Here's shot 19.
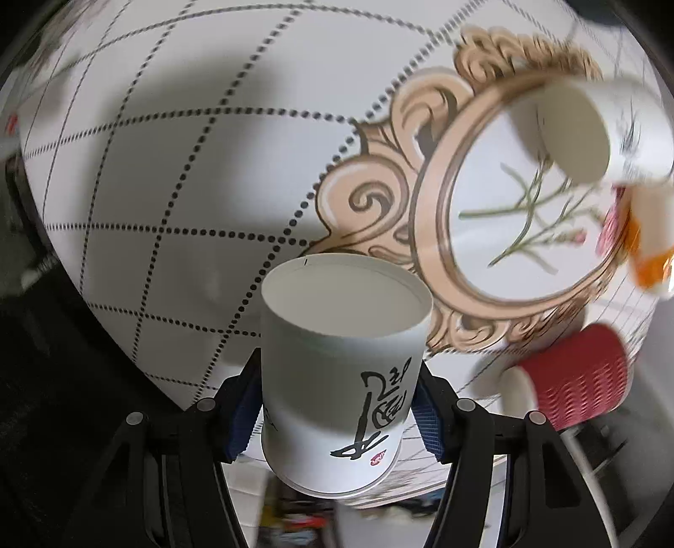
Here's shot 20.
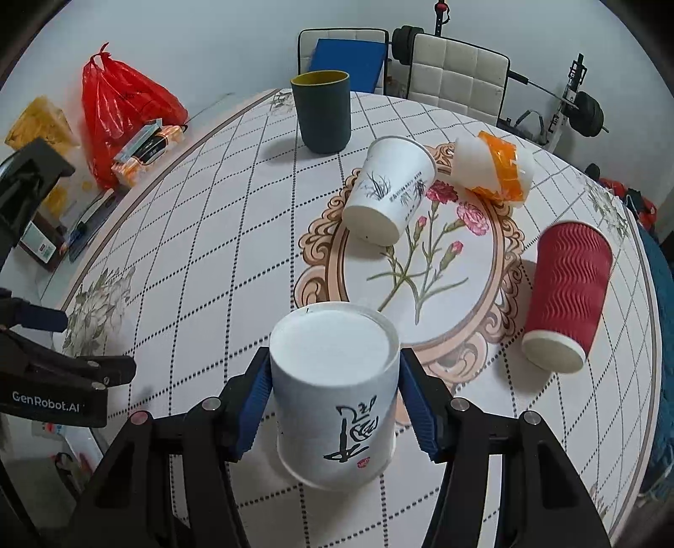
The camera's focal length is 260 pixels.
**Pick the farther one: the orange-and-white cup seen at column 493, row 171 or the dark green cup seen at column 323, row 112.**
dark green cup

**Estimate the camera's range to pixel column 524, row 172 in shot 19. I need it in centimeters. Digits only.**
9.0

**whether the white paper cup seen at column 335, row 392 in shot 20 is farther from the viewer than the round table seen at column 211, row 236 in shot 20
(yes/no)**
No

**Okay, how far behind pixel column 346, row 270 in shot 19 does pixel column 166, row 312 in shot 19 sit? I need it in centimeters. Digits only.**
2.9

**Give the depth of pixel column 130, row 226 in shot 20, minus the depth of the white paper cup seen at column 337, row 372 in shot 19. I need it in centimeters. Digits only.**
19.7

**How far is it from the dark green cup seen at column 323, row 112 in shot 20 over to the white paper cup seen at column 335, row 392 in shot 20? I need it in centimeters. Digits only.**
27.2

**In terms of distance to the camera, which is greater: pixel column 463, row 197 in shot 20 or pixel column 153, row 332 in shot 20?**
pixel column 463, row 197 in shot 20

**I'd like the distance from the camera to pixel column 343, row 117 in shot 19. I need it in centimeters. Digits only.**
8.1

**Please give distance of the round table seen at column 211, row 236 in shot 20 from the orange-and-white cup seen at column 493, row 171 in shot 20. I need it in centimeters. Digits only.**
27.4

